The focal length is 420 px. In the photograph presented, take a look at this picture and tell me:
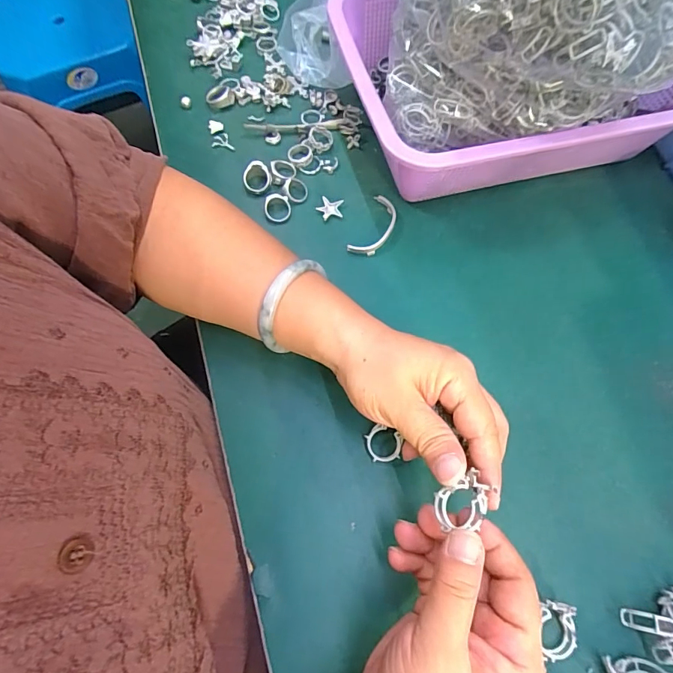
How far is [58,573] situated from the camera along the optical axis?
163 millimetres

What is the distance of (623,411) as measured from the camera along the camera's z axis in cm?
31.8

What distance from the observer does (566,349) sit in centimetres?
33.9

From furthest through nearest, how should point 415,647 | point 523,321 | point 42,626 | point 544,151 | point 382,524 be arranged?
point 523,321 > point 544,151 > point 382,524 > point 415,647 > point 42,626

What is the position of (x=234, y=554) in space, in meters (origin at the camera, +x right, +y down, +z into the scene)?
(-0.066, 0.141, 0.269)

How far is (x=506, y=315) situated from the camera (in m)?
0.353

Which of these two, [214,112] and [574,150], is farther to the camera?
[214,112]

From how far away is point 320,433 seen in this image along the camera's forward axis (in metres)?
0.303

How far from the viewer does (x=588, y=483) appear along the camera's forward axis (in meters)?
0.297

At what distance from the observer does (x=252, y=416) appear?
30.7cm

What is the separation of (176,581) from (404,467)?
0.161 metres

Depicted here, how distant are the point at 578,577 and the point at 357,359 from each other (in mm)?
205

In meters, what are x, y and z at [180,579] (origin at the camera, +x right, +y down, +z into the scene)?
(-0.077, 0.121, 0.206)

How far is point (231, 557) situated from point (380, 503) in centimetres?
10.3

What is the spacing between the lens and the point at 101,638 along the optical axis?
0.164 m

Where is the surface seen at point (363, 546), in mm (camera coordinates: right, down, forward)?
(18, 139, 275)

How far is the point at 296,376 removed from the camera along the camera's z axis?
320 mm

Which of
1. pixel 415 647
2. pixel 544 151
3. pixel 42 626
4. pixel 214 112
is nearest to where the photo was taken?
pixel 42 626

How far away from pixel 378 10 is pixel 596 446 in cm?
42.5

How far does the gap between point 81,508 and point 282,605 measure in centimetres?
14.8

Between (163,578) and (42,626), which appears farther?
(163,578)

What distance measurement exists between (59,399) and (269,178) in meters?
0.274

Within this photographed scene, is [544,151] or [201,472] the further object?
[544,151]
